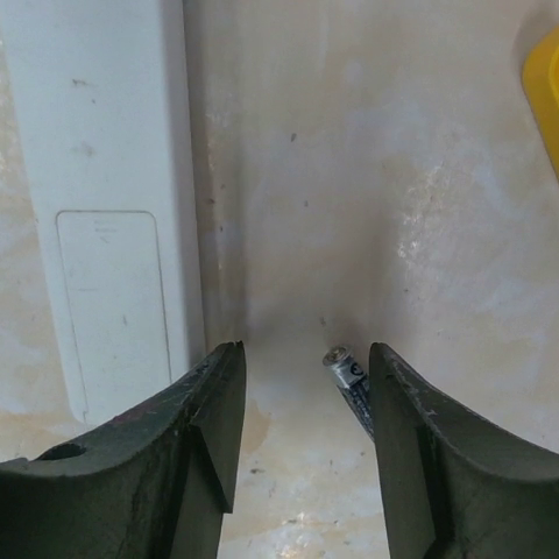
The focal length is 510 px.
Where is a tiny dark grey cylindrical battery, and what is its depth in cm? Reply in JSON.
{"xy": [345, 375], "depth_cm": 15.6}
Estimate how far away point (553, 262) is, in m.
0.15
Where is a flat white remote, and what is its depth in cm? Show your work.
Pixel: (103, 175)
Endpoints: (35, 214), (192, 186)
Size in pixels = √((192 − 35)² + (214 − 186)²) = 159 px
Real size ≈ 3.7 cm
Distance = focal length × real size / size in pixels = 510 × 3.7 / 159 = 11.9 cm
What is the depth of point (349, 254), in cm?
14.6
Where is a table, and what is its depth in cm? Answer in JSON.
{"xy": [475, 140], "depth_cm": 13.5}
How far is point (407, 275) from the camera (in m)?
0.15
